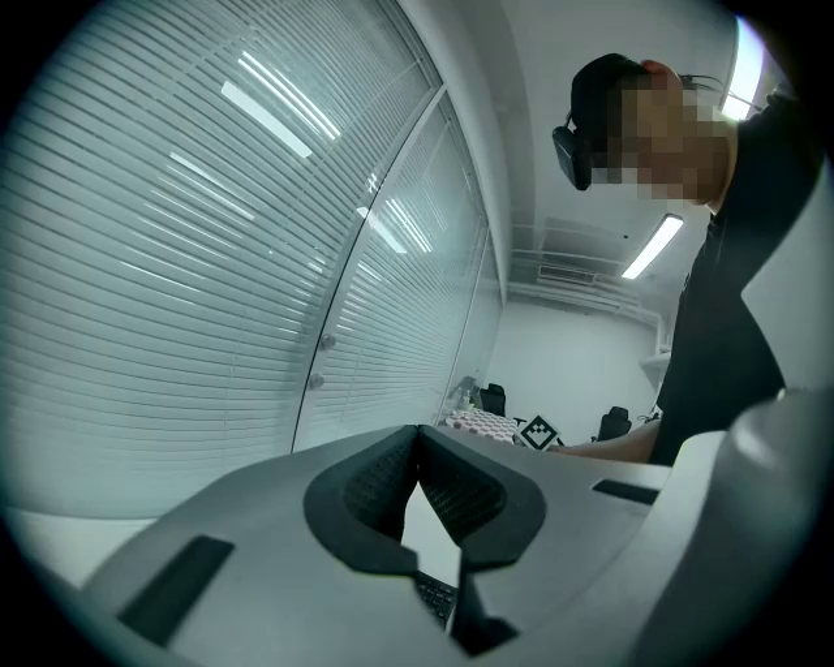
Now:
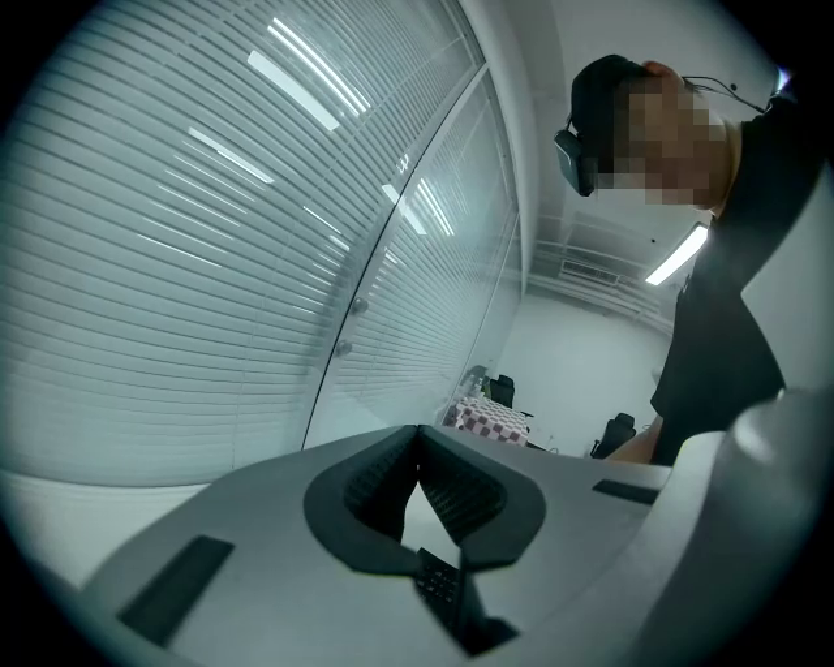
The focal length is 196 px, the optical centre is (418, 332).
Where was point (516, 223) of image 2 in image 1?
[488, 236]
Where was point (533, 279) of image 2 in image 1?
[512, 287]
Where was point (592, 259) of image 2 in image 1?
[568, 262]
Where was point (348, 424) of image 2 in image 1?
hidden
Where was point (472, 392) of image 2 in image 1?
[461, 405]
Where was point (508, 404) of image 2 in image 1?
[500, 412]
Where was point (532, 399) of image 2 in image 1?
[523, 403]
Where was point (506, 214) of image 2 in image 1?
[475, 229]
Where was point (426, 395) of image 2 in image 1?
[410, 414]
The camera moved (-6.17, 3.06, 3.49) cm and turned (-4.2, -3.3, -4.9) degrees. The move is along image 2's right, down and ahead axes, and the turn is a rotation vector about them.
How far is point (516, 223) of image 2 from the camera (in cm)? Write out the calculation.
Match in image 1: (488, 236)
Lens distortion: too large to triangulate
Estimated depth ≈ 152.9 cm
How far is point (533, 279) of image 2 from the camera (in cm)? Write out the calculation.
Match in image 1: (512, 287)
Lens distortion: too large to triangulate
Estimated depth ≈ 325.9 cm
